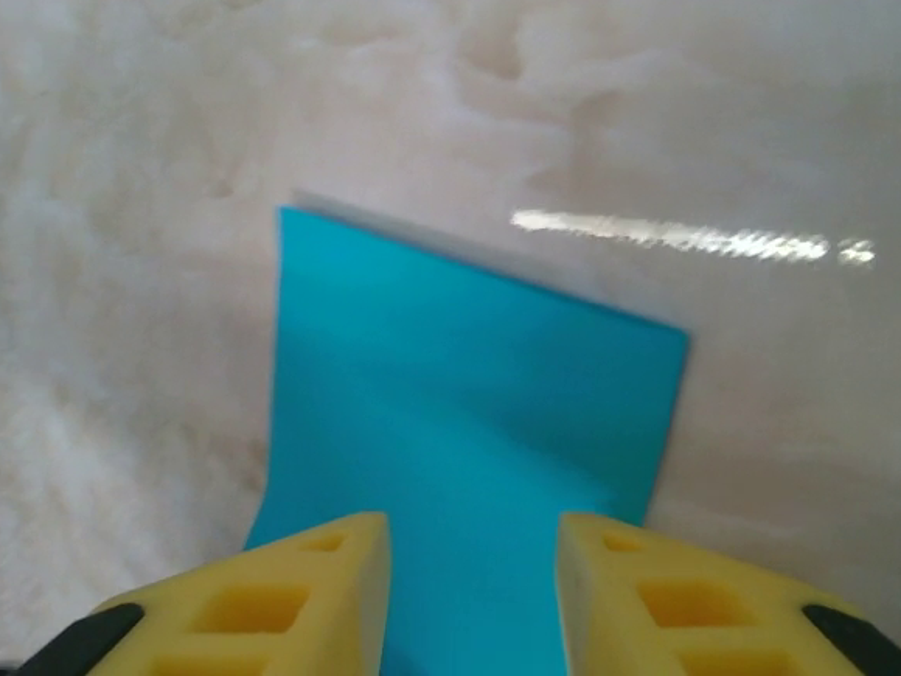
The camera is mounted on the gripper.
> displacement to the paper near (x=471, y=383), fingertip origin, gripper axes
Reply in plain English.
It needs 0.000 m to the left, 0.011 m up and 0.027 m forward.
